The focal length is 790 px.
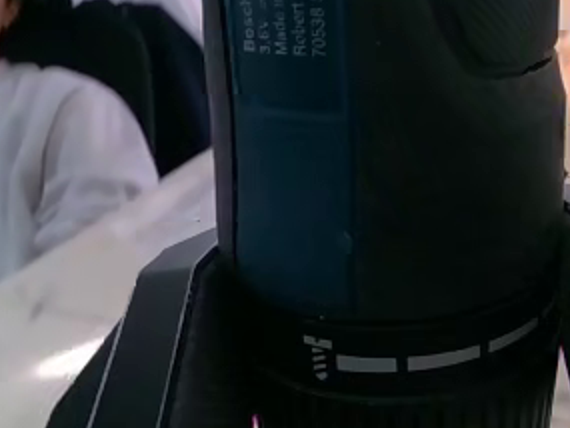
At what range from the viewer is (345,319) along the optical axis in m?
0.076

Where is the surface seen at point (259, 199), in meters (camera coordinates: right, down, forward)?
(-0.002, -0.001, 0.076)

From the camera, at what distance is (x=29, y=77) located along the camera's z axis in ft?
3.284

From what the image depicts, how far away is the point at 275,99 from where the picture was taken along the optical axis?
0.233ft

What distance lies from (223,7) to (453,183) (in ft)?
0.087

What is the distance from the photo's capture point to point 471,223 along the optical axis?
72 mm

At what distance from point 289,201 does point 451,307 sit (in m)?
0.019

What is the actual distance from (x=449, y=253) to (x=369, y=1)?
25 millimetres

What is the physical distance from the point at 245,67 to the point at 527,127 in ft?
0.088

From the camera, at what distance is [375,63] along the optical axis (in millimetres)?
66

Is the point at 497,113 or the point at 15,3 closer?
the point at 497,113

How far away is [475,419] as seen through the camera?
3.22 inches

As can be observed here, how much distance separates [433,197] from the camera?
0.230ft

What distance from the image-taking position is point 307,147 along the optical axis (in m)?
0.071

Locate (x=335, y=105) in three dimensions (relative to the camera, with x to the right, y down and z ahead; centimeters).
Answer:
(0.5, -1.0, 6.8)

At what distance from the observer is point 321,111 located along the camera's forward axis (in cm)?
6.9

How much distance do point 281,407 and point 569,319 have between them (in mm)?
33

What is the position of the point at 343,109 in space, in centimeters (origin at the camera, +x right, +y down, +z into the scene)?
(0.5, -0.9, 6.8)

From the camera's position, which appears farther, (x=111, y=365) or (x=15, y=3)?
(x=15, y=3)

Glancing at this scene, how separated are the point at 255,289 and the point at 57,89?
3.153 ft
